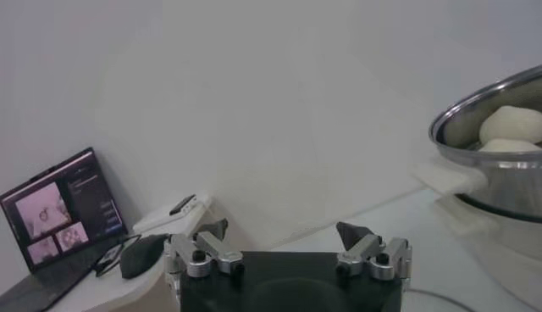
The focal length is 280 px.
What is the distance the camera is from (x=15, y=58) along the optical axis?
0.696m

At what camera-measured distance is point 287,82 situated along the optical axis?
633mm

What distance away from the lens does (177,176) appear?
72.8 cm

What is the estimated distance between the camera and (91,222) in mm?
743

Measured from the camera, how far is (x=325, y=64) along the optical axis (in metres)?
0.613

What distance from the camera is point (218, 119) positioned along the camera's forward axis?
67.6 centimetres

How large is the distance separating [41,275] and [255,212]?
58.5cm

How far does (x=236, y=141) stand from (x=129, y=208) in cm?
36.6

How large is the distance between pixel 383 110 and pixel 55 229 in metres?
0.918

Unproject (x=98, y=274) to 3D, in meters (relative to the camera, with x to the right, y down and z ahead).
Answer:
(-0.336, 0.226, 0.534)

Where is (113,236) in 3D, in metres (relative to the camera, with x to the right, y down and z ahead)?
(-0.420, 0.211, 0.733)

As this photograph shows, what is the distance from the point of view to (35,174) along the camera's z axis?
0.775m

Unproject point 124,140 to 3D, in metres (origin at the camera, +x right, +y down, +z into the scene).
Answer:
(-0.382, -0.043, 0.718)

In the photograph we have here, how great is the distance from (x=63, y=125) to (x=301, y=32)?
0.653 metres

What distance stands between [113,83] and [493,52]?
0.854 m

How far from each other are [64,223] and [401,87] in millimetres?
931

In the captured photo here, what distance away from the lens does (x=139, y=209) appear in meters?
0.767

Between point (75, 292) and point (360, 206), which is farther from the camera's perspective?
point (360, 206)

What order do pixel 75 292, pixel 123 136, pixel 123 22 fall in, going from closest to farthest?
pixel 75 292
pixel 123 22
pixel 123 136

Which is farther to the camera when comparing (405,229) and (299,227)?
(299,227)

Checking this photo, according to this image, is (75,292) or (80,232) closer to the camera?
(75,292)

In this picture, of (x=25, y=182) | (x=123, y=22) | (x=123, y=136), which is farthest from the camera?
(x=25, y=182)

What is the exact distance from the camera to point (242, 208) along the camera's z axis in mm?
730
